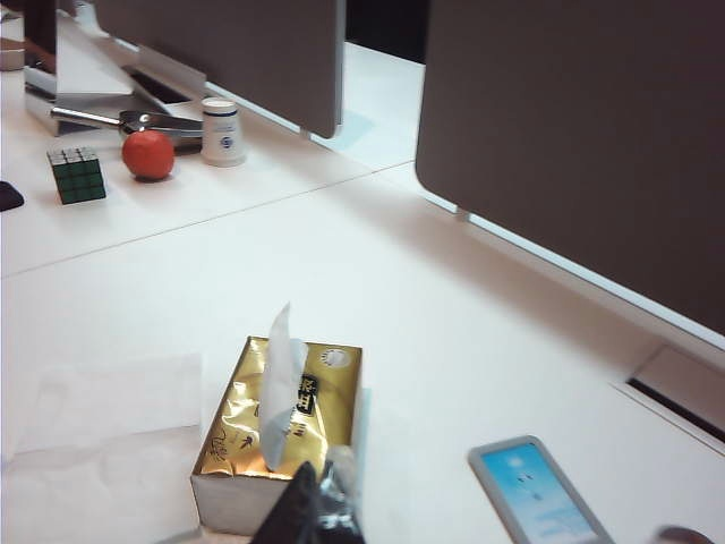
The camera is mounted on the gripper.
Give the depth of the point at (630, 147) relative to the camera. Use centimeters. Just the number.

54.3

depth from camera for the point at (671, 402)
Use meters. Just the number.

0.484

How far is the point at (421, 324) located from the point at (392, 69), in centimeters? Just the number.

120.2

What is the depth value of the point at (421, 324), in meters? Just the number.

0.554

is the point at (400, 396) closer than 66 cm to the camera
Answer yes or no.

yes

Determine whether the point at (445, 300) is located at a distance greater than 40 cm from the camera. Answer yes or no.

yes

